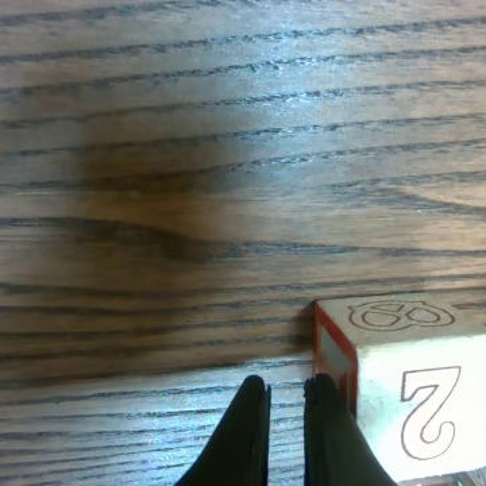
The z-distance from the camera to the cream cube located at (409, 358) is 81 millimeters.
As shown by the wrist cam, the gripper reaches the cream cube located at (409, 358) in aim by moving up.
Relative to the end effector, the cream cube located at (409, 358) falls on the right.
